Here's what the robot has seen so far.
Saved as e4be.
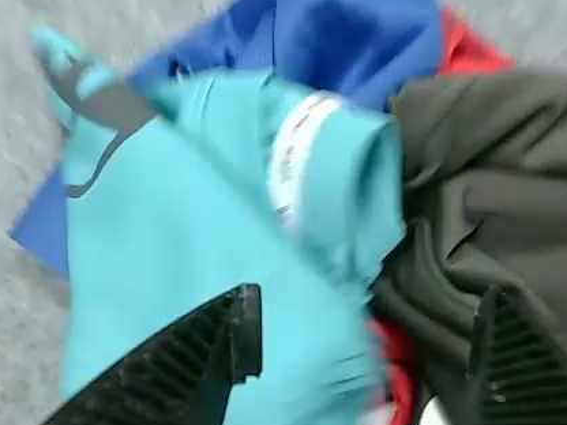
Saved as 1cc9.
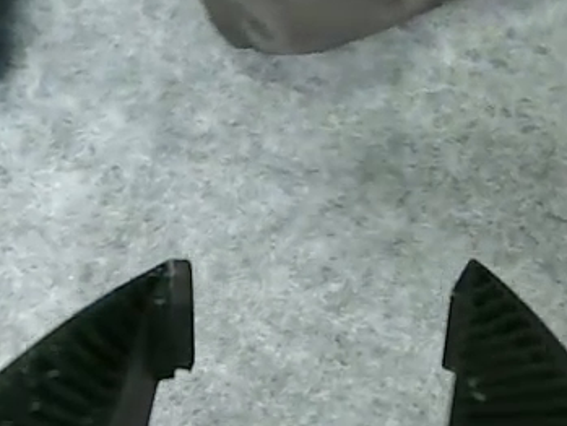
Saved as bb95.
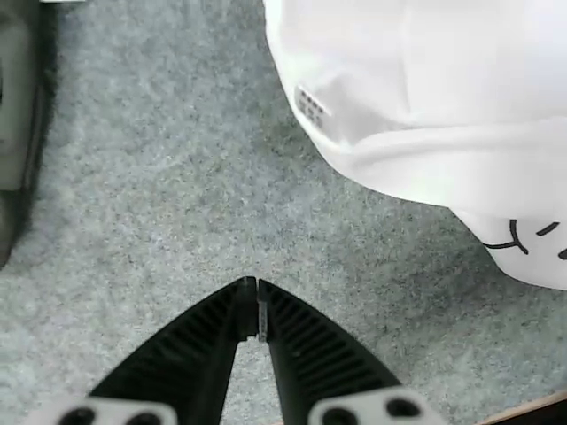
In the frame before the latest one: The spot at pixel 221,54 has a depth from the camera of 0.182 metres.
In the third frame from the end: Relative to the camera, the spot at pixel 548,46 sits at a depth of 0.303 metres.
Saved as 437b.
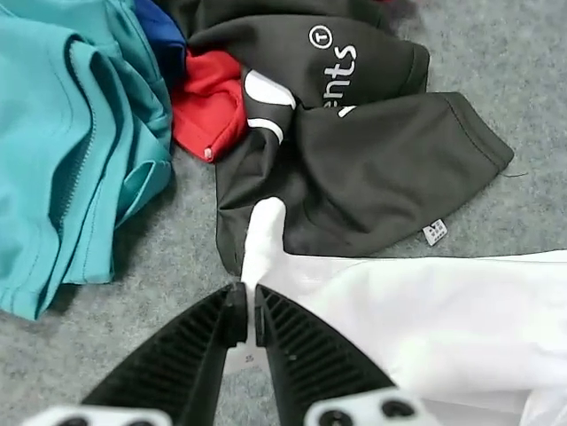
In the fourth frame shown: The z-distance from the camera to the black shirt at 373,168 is 0.248 metres.
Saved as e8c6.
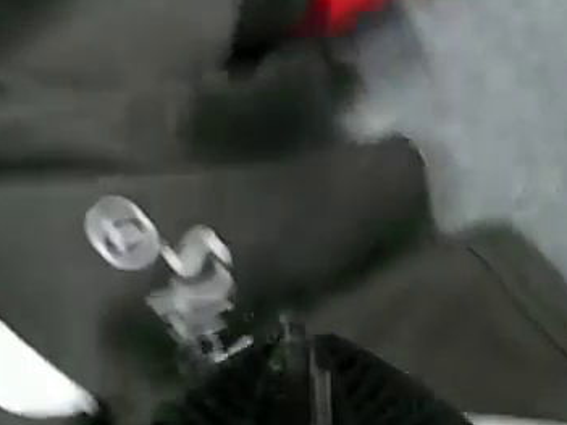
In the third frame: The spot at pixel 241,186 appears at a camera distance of 0.160 metres.
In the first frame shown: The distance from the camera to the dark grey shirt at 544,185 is 0.225 metres.
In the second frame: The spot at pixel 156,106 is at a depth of 0.183 metres.
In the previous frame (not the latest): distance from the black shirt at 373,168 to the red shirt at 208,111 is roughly 0.109 metres
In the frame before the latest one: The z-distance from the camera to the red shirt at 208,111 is 0.252 metres.
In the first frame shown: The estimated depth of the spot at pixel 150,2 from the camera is 0.279 metres.
